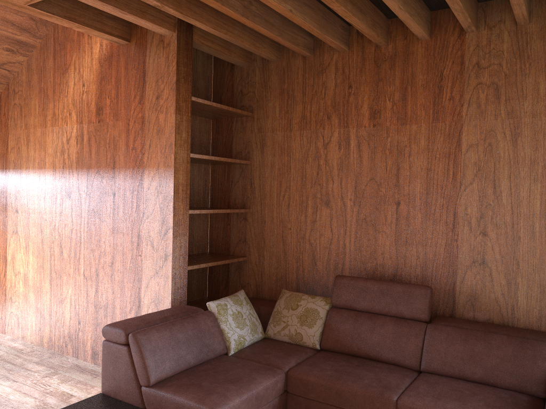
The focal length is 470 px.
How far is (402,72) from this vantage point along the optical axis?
309cm

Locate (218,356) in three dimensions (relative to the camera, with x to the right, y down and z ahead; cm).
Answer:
(-37, 88, 280)

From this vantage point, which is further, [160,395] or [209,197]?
[209,197]

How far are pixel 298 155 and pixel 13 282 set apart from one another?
2673mm

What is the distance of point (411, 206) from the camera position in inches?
121

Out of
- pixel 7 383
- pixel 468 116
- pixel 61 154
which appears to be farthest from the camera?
pixel 61 154

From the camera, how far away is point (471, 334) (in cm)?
261

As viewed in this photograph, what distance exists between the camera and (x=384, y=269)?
3.16 m

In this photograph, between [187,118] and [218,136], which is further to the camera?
[218,136]

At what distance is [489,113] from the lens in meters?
2.81

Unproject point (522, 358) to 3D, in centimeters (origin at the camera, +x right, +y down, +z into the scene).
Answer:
(124, 78, 243)

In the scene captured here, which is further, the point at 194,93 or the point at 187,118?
the point at 194,93

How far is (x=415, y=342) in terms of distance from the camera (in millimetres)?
2712

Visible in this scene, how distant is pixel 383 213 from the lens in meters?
3.16

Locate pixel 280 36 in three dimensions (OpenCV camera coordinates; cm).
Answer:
(0, -110, 305)

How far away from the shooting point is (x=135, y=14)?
108 inches

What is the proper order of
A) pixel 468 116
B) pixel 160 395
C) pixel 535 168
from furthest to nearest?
pixel 468 116, pixel 535 168, pixel 160 395

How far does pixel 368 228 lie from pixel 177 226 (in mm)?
1275

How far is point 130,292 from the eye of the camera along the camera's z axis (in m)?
3.25

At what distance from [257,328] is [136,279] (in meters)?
0.89

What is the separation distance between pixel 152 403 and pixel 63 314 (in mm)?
1689

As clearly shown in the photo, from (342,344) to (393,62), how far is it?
1856 millimetres

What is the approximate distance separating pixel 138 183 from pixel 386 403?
2.06m
